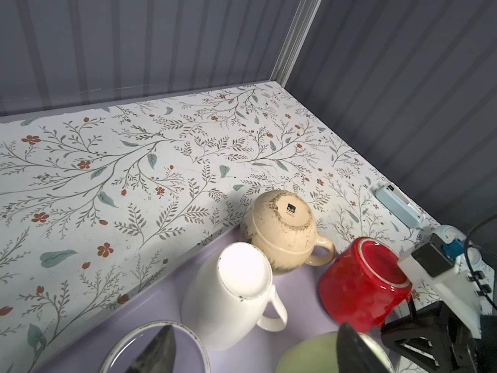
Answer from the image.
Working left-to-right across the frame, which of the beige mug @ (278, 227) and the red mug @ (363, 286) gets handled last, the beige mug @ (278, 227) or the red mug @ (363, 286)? The red mug.
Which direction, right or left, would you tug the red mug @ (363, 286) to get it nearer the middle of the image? Left.
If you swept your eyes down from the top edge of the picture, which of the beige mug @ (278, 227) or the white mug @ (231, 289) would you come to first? The beige mug.
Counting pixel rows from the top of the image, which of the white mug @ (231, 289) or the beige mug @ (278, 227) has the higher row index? The white mug.
